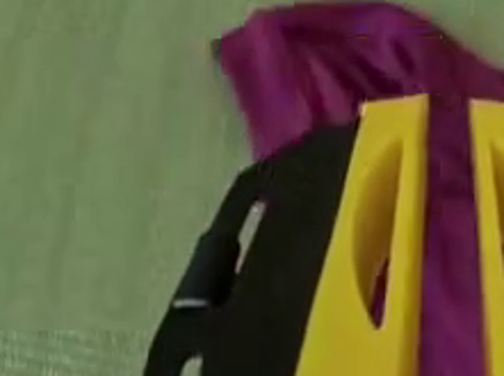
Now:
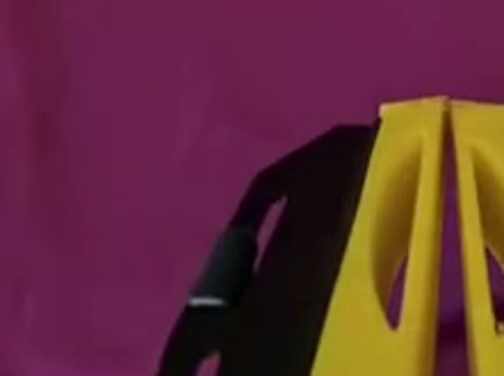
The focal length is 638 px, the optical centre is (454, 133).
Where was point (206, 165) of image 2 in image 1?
out of view
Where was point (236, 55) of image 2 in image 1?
out of view
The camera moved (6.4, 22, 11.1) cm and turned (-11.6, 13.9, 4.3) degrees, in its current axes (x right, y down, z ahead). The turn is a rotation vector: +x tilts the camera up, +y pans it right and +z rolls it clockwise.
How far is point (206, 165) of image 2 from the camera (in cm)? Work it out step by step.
In image 1: out of view, so can't triangulate
Depth: about 21.2 cm
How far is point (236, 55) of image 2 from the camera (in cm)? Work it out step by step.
In image 1: out of view, so can't triangulate
Depth: about 22.7 cm
